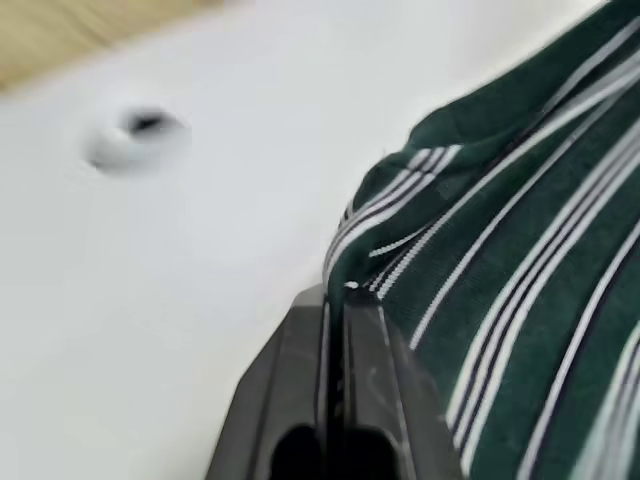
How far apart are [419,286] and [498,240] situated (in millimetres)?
36

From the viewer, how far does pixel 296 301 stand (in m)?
0.076

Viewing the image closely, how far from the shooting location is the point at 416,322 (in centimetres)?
9.4

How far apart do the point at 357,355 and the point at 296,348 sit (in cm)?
1.3

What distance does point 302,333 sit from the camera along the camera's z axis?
6.7 centimetres

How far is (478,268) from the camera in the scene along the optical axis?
103 mm

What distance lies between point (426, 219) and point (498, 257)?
29 millimetres

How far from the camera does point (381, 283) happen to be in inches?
3.81

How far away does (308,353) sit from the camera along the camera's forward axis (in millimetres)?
63

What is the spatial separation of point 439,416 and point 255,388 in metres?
0.035

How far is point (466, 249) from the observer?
0.105 meters

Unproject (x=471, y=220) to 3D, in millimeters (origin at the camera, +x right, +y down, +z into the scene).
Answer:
(52, -15, 108)

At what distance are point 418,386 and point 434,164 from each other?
8.0cm

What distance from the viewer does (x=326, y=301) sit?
77mm

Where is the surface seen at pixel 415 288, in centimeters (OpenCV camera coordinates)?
(2.9, 0.9, 9.8)

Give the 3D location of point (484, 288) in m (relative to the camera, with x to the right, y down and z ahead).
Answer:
(0.053, 0.009, 0.101)

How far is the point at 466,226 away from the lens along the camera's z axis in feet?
0.352
